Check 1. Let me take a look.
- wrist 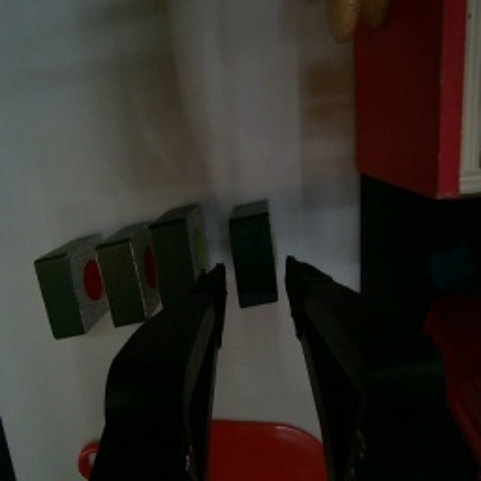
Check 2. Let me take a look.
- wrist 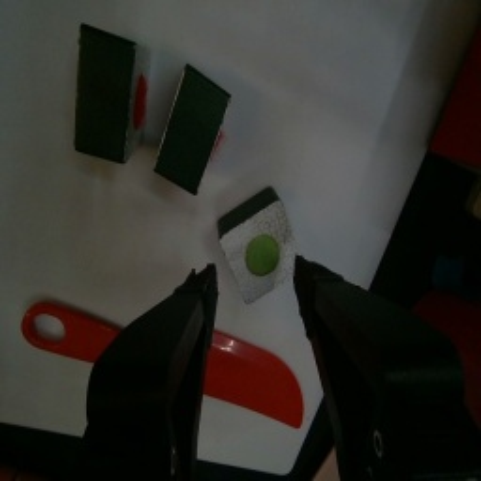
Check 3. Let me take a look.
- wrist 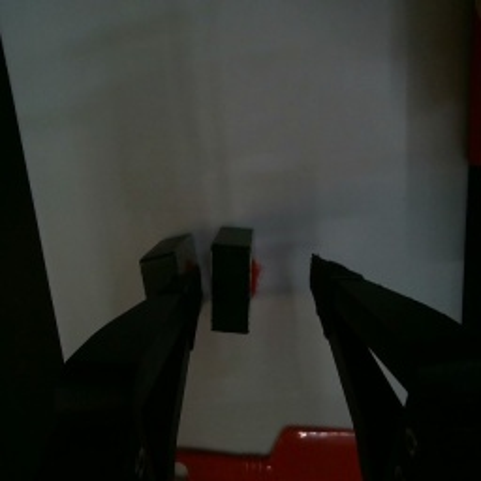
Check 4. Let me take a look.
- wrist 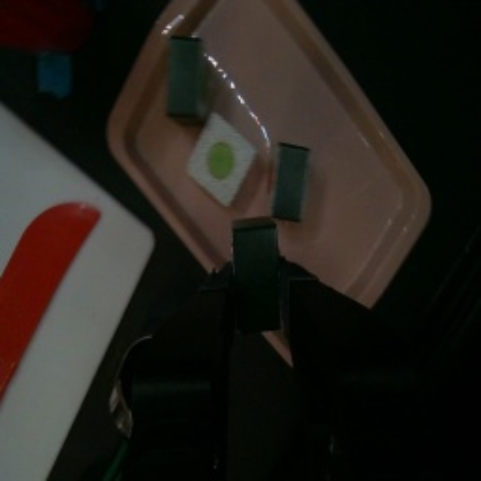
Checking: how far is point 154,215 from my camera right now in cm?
23.5 centimetres
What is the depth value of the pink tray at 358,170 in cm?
22.7 centimetres
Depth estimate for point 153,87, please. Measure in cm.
22.4 centimetres
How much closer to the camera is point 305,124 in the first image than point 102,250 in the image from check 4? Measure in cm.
6.7 centimetres
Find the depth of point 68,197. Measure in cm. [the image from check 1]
18.8 centimetres
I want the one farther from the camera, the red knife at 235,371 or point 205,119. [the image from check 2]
The red knife at 235,371
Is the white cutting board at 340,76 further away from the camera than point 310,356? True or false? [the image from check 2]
False
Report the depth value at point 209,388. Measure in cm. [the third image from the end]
20.9 centimetres
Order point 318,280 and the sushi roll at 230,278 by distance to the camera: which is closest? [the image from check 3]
Point 318,280
